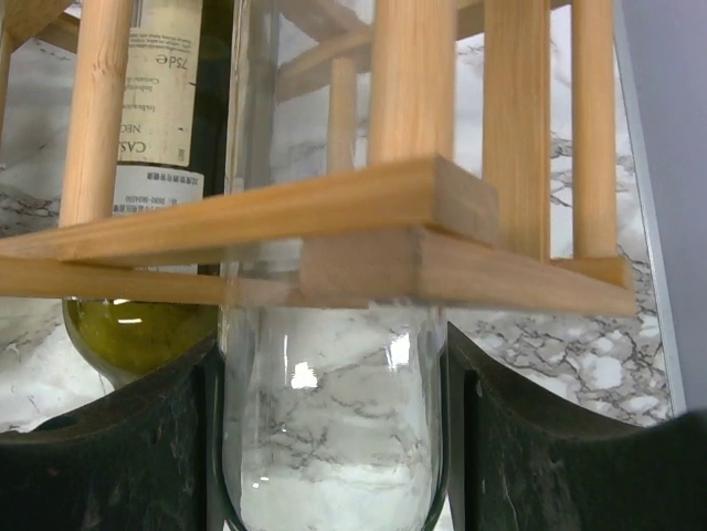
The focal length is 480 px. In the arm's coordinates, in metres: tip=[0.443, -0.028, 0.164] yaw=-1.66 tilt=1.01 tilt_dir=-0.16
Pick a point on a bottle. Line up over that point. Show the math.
Bottle: pixel (129, 336)
Spot straight below the gripper: (341, 329)
Offset right in the picture ≈ -0.080 m
Offset up in the picture ≈ -0.001 m
Picture right, in the arm's axes = (cos(yaw), sin(yaw)) = (cos(-1.66), sin(-1.66)) = (-0.089, -0.996)
Picture up, in the arm's axes = (-sin(yaw), cos(yaw)) = (0.996, -0.089)
Move = offset right · picture right + offset up · picture up = -0.080 · (-0.089, -0.996) + (-0.001) · (0.996, -0.089) = (0.006, 0.080) m
Goal = tip + move = (0.443, -0.028) + (0.006, 0.080) = (0.449, 0.052) m
Distance to move = √(0.006² + 0.080²) = 0.080 m
Lined up already (within 0.02 m)? 0.080 ≥ 0.02, so no
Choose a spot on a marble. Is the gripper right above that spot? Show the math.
Marble: pixel (22, 381)
Spot straight below the gripper: (341, 329)
Offset right in the picture ≈ -0.173 m
Offset up in the picture ≈ -0.027 m
Picture right, in the arm's axes = (cos(yaw), sin(yaw)) = (cos(-1.66), sin(-1.66)) = (-0.089, -0.996)
Picture up, in the arm's axes = (-sin(yaw), cos(yaw)) = (0.996, -0.089)
Move = offset right · picture right + offset up · picture up = -0.173 · (-0.089, -0.996) + (-0.027) · (0.996, -0.089) = (-0.011, 0.175) m
Goal = tip + move = (0.443, -0.028) + (-0.011, 0.175) = (0.432, 0.147) m
Distance to move = √((-0.011)² + 0.175²) = 0.175 m
Lined up (within 0.02 m)? 0.175 ≥ 0.02, so no
